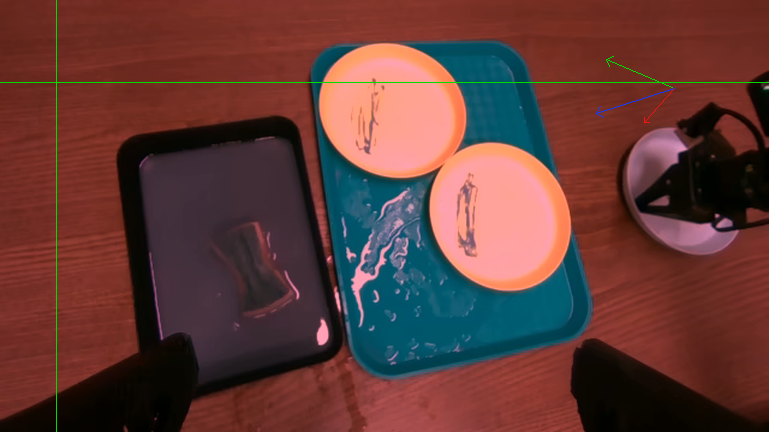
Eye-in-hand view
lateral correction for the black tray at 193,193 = left
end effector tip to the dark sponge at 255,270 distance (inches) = 14.2
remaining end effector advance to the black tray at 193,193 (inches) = 12.9
